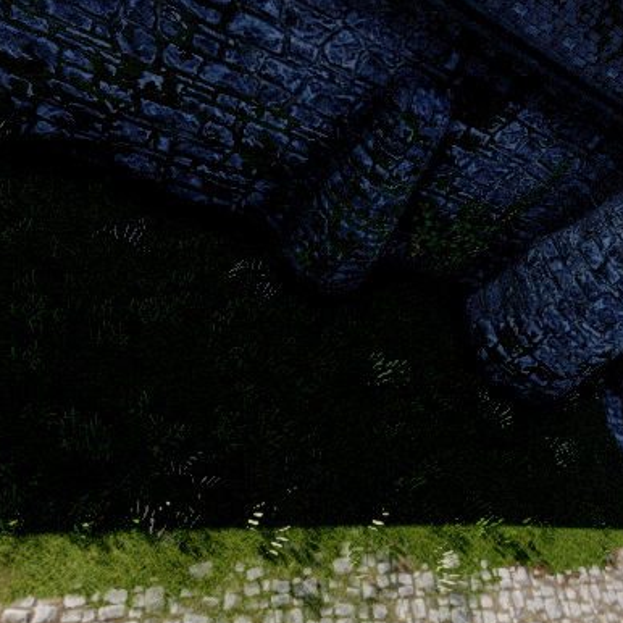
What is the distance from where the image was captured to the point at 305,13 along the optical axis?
10.1m

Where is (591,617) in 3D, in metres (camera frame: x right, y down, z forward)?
(6.91, 7.43, 12.32)

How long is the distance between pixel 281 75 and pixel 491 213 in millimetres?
7603

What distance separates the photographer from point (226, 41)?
10616 millimetres

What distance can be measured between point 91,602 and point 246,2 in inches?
422

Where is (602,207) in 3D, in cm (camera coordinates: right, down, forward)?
(816, -293, 1335)

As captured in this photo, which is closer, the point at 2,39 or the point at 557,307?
the point at 2,39

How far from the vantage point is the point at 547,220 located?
15436 millimetres

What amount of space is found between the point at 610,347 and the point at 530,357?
2.25 m

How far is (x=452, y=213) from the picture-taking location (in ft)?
49.3

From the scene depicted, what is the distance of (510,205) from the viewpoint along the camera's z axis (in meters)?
14.7

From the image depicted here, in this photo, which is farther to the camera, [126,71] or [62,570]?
[126,71]

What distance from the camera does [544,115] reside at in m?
12.2

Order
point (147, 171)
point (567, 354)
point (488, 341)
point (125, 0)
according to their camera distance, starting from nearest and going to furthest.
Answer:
point (125, 0) → point (147, 171) → point (567, 354) → point (488, 341)

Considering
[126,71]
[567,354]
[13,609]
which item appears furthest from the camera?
[567,354]

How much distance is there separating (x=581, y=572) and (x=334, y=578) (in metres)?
7.19

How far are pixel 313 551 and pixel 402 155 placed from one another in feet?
28.6

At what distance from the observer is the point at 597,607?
1257cm

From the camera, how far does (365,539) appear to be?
1099cm

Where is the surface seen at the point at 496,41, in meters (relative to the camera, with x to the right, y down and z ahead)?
(3.93, -5.73, 10.18)

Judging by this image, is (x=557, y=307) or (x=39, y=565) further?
(x=557, y=307)

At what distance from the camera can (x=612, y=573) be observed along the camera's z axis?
44.0 ft

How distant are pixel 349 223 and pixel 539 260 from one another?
243 inches
